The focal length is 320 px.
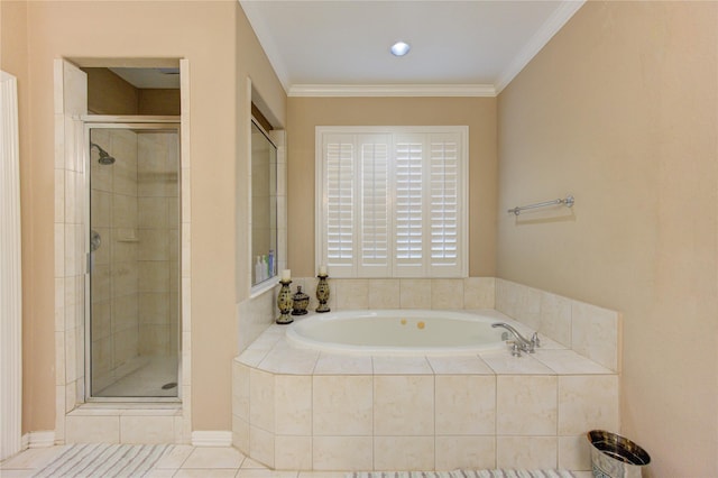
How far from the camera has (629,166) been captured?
4.54ft

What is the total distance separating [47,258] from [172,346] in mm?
833

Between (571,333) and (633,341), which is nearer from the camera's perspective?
(633,341)

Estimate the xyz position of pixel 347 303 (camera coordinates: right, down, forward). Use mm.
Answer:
(-102, 561, 2760)

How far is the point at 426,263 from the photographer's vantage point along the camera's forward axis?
2754mm

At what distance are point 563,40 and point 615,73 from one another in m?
0.53

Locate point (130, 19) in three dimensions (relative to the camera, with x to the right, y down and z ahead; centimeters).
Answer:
(-121, -116, 168)

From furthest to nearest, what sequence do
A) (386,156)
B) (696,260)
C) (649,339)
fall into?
(386,156), (649,339), (696,260)

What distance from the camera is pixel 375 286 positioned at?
109 inches

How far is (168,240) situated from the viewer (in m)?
2.27

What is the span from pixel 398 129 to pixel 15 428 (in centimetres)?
304

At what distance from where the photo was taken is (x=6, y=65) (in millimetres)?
1583

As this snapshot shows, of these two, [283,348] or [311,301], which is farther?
[311,301]

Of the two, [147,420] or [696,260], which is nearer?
[696,260]

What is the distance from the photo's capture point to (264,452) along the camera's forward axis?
1536mm

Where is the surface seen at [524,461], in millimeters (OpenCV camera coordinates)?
(769, 1035, 1474)

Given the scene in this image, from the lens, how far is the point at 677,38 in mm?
1169

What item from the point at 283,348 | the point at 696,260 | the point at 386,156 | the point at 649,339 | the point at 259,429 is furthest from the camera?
the point at 386,156

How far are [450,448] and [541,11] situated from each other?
240 cm

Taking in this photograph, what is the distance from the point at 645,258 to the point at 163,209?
2796 millimetres

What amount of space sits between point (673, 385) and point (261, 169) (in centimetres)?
245

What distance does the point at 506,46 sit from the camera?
216 centimetres

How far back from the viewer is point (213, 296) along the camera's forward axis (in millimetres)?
1685
